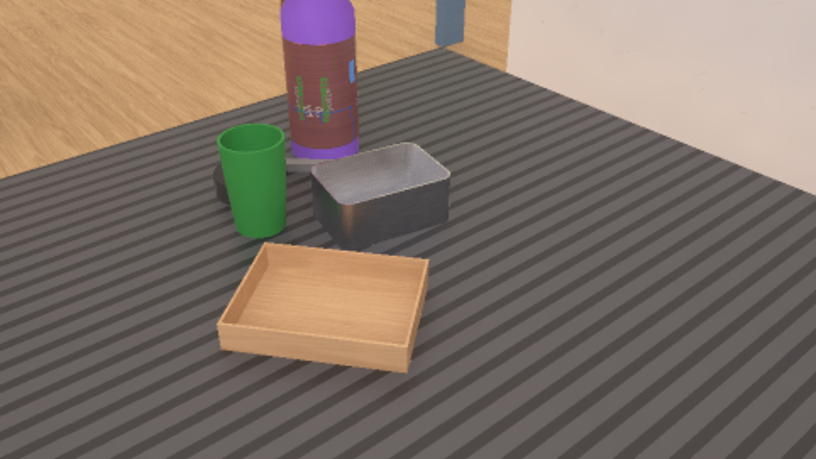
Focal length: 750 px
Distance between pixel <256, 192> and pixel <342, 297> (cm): 10.9
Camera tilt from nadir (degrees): 56
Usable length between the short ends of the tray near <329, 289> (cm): 11.8
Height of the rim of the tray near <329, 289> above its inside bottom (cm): 1.9
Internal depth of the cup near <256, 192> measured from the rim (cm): 7.3
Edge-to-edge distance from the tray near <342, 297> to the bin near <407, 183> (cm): 3.0
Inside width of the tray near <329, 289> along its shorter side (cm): 8.8
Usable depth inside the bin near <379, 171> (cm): 4.0
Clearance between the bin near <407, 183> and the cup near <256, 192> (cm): 2.0
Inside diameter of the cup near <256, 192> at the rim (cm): 4.6
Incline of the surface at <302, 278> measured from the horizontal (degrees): 1
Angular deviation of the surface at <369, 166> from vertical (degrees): 0
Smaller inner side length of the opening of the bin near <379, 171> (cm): 6.7
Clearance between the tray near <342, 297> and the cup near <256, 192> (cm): 3.7
